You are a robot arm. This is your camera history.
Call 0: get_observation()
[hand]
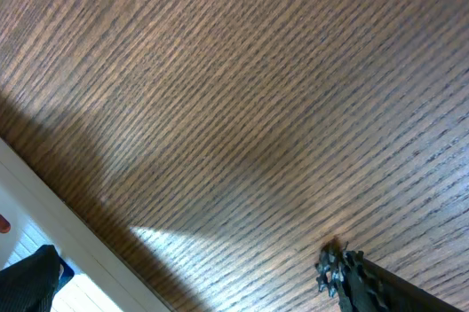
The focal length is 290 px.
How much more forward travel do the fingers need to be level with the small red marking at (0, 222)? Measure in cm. approx. 0.8 centimeters
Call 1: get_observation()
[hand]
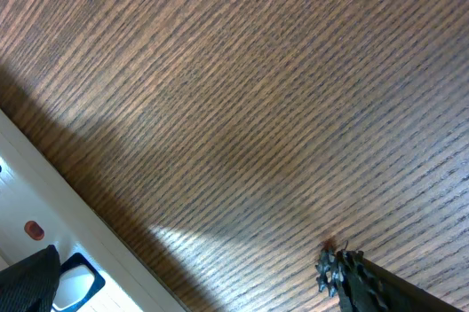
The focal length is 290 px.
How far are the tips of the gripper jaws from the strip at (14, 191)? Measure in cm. approx. 6.8 centimeters
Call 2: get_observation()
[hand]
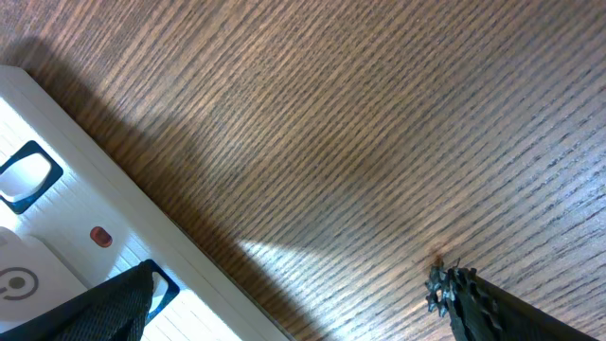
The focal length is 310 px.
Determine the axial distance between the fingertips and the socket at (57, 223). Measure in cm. approx. 1.0 centimeters
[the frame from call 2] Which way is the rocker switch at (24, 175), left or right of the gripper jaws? left
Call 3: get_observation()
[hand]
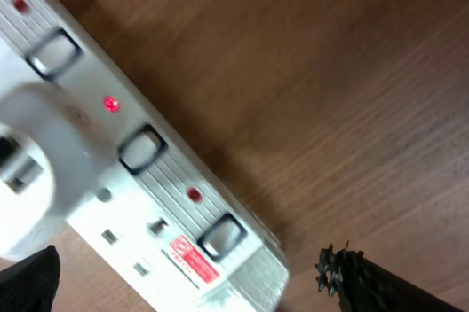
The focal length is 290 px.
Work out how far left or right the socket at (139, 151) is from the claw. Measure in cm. left 2.5 centimeters
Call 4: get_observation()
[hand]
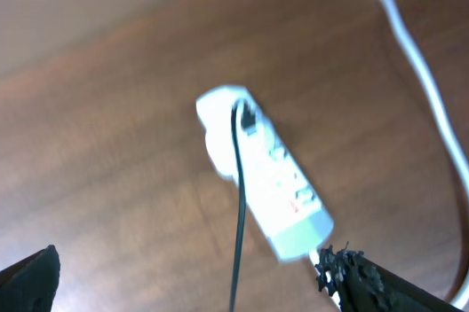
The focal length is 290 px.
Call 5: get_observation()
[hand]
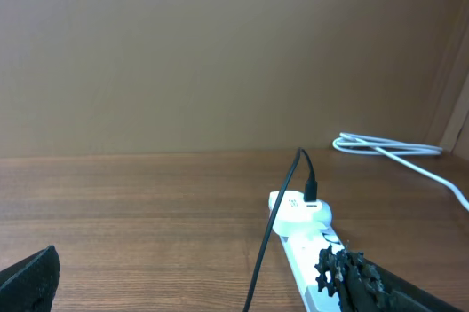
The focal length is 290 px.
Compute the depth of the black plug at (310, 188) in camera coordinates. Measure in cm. approx. 34.4 centimeters
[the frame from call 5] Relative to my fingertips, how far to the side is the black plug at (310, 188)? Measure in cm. right 13.3 centimeters
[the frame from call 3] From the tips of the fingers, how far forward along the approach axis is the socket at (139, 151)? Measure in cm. approx. 4.4 centimeters
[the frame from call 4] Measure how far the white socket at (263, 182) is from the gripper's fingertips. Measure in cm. approx. 22.0 centimeters
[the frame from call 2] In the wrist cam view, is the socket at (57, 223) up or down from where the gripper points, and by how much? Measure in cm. up 1.4 centimeters
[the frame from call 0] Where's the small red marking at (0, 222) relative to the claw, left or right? left
